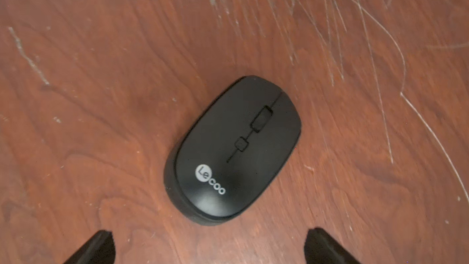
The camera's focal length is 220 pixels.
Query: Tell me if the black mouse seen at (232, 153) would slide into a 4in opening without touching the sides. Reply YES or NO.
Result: YES.
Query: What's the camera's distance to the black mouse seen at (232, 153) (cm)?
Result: Approx. 13.7cm.
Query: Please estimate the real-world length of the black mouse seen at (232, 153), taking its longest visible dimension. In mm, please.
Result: Approx. 97mm.
